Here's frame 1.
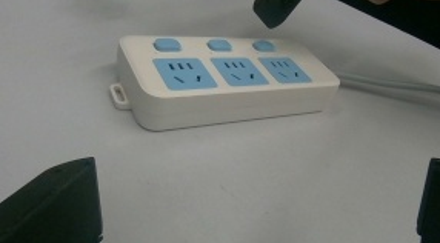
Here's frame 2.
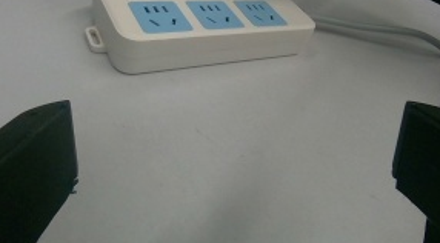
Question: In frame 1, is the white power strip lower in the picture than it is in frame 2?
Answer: yes

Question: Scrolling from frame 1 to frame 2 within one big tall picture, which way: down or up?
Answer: down

